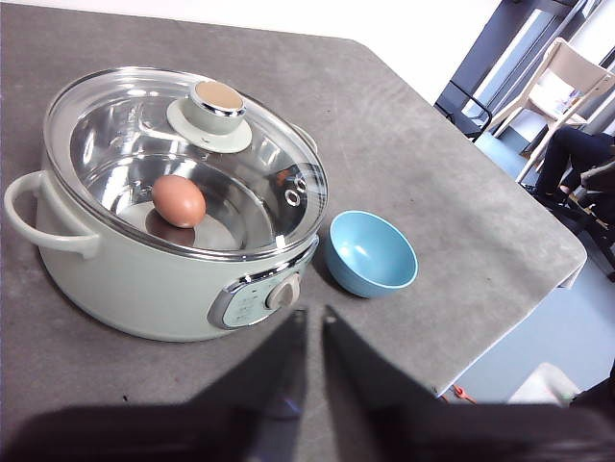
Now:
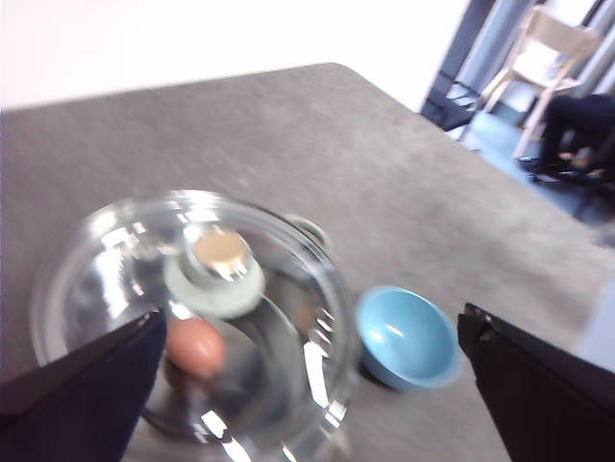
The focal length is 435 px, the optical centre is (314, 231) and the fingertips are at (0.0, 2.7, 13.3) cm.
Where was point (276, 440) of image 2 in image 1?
[241, 255]
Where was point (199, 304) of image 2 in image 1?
[193, 138]
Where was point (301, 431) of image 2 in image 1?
[263, 257]
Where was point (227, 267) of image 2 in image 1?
[223, 108]
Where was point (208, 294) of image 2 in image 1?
[201, 131]
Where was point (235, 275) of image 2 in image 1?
[227, 113]
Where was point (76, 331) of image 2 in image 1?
[81, 161]
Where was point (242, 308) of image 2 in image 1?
[229, 152]
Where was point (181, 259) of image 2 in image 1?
[184, 100]
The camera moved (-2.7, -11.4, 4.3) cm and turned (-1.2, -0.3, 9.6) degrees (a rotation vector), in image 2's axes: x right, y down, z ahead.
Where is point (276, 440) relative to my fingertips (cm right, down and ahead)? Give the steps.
Match in image 1: (241, 255)
Lens distortion: small
Without the rotation = (241, 255) rotated by (1.2, 0.3, -9.6) degrees = (248, 258)
Disparity in y = 258 - 440 = -182 px
Pixels from centre = 258 - 231 = 27 px
Depth = (focal length × move down - pixels from centre × move ahead) / disparity = (435 × (-11.4) - 27 × 4.3) / (-182) = (-4959 - 116.1) / (-182) = -5075.1 / (-182) = 27.9 cm
Right of the camera = (x - centre x) × depth / focal length = (276 - 314) × 27.9 / 435 = -2.4 cm
Down from the camera = (y - centre y) × depth / focal length = (440 - 231) × 27.9 / 435 = 13.4 cm
Offset = (right, down, depth) - fingertips = (-2.4, 13.4, 27.9) - (0.0, 2.7, 13.3) = (-2.4, 10.7, 14.6) cm
Between the fingers? no
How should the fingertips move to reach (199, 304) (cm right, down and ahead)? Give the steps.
Match in image 1: (193, 138)
Lens distortion: small
Without the rotation = (193, 138) rotated by (1.2, 0.3, -9.6) degrees = (180, 150)
Disparity in y = 150 - 304 = -154 px
Pixels from centre = 150 - 231 = -81 px
Depth = (focal length × move down - pixels from centre × move ahead) / disparity = (435 × (-11.4) - (-81) × 4.3) / (-154) = (-4959 - (-348.3)) / (-154) = -4610.7 / (-154) = 29.9 cm
Right of the camera = (x - centre x) × depth / focal length = (199 - 314) × 29.9 / 435 = -7.9 cm
Down from the camera = (y - centre y) × depth / focal length = (304 - 231) × 29.9 / 435 = 5.0 cm
Offset = (right, down, depth) - fingertips = (-7.9, 5.0, 29.9) - (0.0, 2.7, 13.3) = (-7.9, 2.3, 16.6) cm
Between the fingers? no
